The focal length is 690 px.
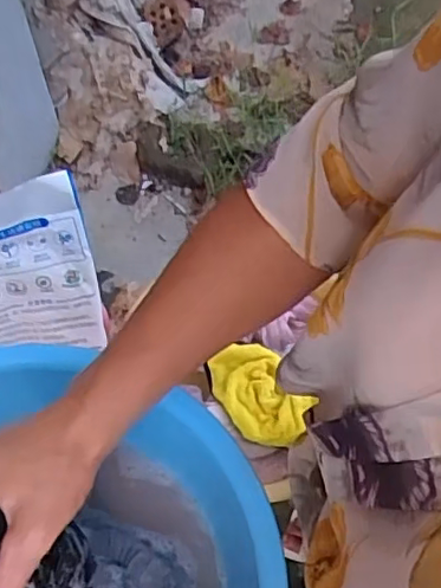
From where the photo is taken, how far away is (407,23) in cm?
239.1

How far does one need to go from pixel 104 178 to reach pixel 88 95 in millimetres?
220

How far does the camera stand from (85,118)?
1905 millimetres

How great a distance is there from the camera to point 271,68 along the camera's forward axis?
2.259 meters

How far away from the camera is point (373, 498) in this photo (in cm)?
36.7

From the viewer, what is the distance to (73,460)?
1.263ft

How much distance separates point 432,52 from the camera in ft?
1.100

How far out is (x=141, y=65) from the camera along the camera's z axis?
195.4 cm

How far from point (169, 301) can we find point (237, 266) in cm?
4.5

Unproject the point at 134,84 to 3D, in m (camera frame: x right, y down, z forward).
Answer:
(-0.239, -0.566, 1.942)

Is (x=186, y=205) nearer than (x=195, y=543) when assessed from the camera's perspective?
No

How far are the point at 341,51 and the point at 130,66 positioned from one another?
703 mm

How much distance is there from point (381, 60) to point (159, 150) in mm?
1596

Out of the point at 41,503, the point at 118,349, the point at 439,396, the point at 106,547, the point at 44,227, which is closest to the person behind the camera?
the point at 439,396

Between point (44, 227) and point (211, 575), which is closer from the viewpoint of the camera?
point (211, 575)

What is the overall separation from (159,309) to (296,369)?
10.1 centimetres

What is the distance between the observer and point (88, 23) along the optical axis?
1.911 m

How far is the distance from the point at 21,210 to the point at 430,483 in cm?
63.2

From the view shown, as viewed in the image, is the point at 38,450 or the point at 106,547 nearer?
the point at 38,450

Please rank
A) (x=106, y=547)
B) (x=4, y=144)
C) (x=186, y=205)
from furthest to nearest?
(x=186, y=205) → (x=4, y=144) → (x=106, y=547)

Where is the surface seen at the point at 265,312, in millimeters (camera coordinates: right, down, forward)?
(27, 12, 435)

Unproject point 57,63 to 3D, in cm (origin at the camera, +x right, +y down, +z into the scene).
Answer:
(-42.8, -59.7, 184.1)

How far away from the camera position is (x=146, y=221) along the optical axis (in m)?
1.877
